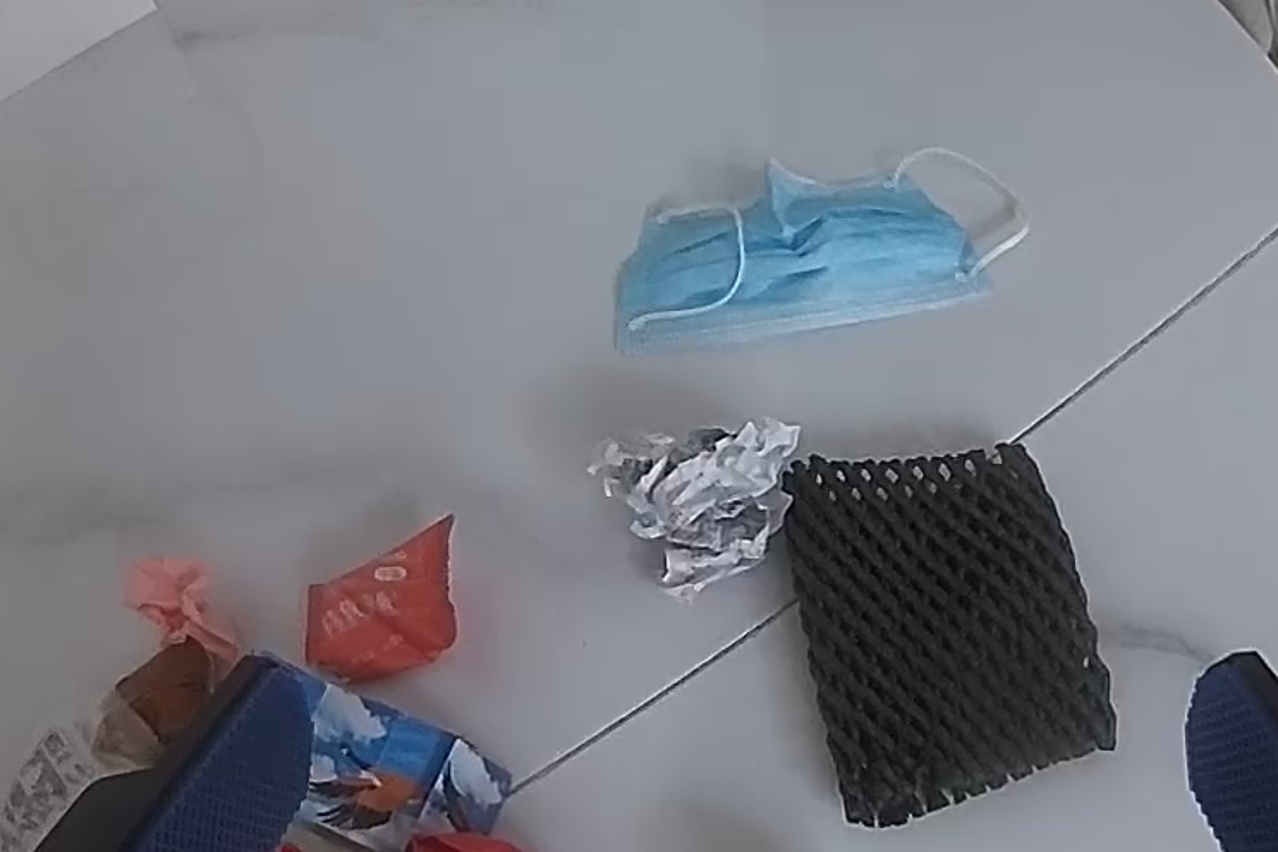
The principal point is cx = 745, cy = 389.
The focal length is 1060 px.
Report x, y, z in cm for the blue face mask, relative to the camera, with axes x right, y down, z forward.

(2.8, -4.9, 45.1)

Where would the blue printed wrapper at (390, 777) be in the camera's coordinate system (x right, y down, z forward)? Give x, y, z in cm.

(-11.7, 13.4, 31.7)

